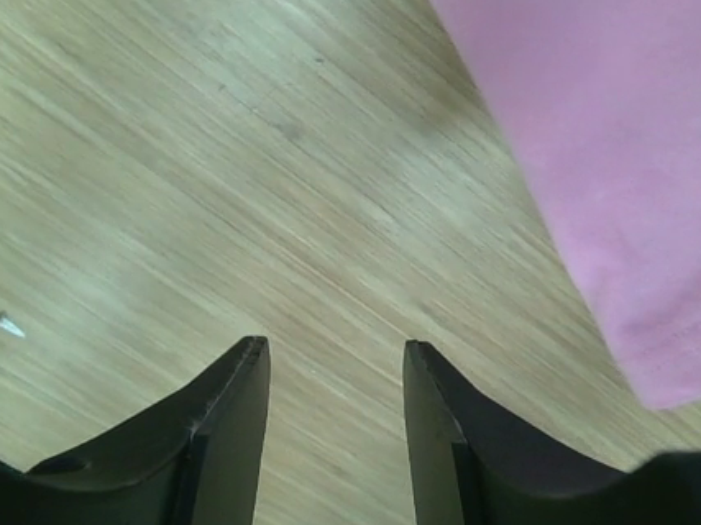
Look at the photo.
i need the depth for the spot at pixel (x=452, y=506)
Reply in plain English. Depth: 0.080 m.
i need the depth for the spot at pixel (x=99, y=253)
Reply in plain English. Depth: 0.241 m.
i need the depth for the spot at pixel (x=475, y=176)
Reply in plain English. Depth: 0.203 m.
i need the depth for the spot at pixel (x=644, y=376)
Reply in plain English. Depth: 0.237 m.
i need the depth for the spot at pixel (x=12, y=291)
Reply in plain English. Depth: 0.258 m.
